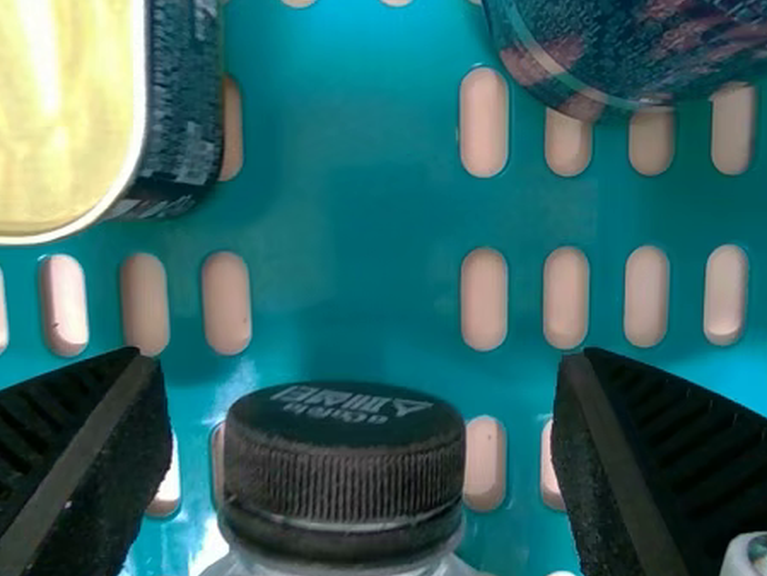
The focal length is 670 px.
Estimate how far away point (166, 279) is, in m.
0.14
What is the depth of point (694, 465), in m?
0.09
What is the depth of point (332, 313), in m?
0.15
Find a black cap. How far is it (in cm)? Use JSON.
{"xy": [344, 472], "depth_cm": 9.4}
